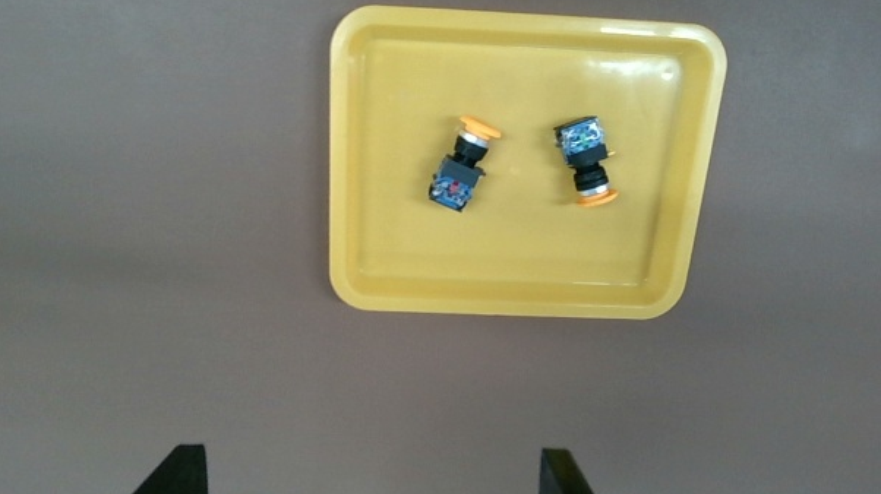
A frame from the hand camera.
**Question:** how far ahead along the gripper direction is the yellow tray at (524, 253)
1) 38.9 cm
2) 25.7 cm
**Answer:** 1

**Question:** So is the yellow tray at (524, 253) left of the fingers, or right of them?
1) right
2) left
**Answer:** 1

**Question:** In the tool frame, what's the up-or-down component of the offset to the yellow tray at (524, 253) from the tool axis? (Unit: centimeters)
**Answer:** up 1.6 cm

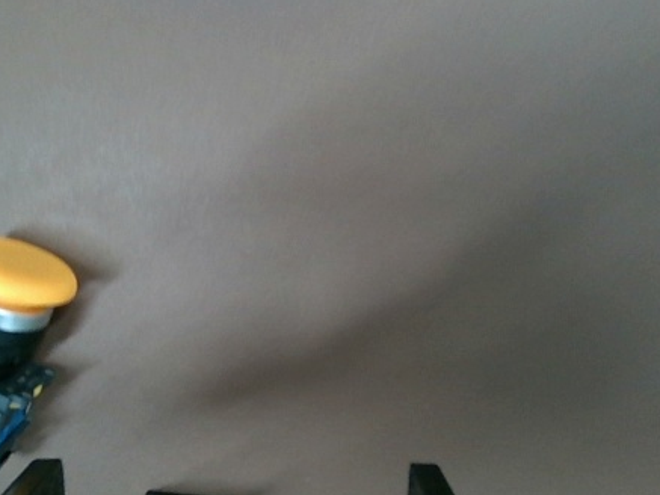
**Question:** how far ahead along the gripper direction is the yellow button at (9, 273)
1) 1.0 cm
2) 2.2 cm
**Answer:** 2

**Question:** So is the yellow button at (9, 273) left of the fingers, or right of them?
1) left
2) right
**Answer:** 1

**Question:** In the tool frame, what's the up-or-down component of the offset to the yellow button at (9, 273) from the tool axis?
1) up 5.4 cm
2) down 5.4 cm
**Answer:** 1

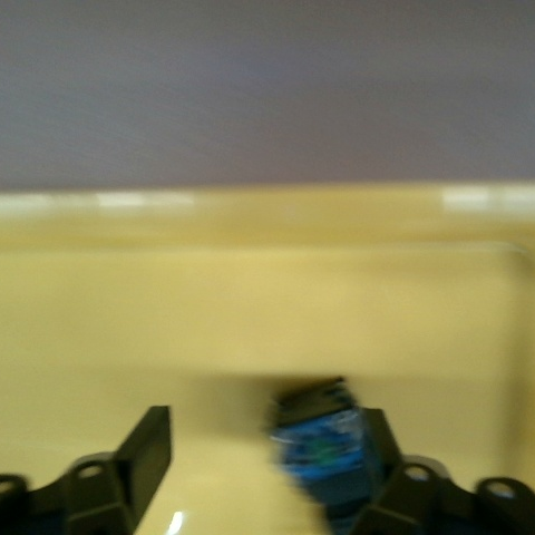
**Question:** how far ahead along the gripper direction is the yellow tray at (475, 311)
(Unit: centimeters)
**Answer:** 2.3 cm

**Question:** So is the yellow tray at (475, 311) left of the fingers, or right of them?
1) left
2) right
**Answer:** 2

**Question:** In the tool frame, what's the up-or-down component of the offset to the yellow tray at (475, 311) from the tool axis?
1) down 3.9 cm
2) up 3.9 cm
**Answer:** 2

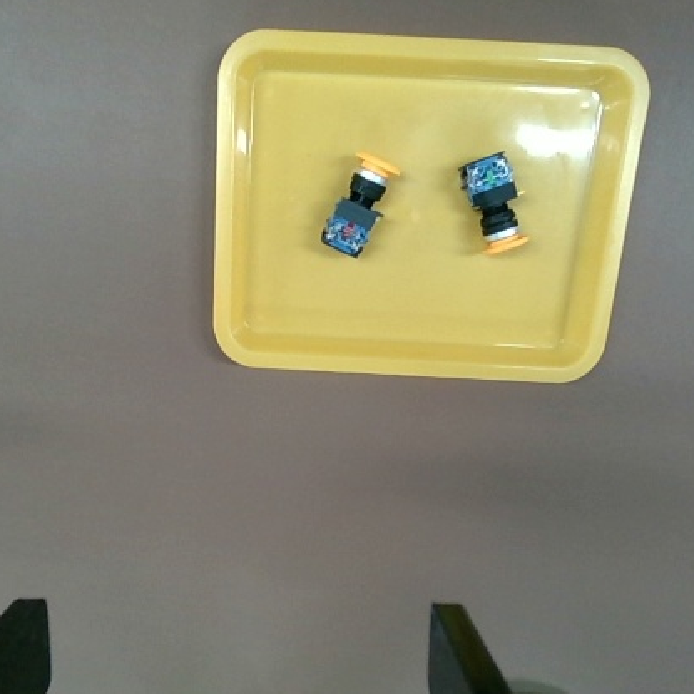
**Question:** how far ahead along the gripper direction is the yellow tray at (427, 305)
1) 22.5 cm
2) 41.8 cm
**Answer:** 2

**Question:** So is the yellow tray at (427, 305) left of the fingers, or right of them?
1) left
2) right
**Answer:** 2

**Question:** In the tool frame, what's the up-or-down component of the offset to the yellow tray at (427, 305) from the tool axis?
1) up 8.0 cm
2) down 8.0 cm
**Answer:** 1

